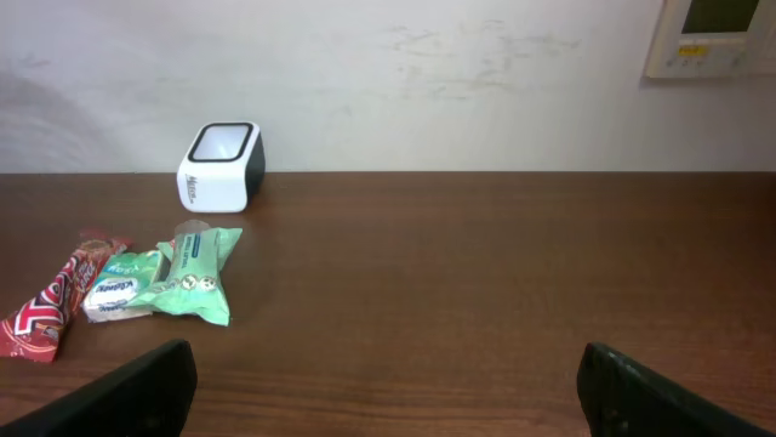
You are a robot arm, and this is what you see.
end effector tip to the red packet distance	14.1 inches
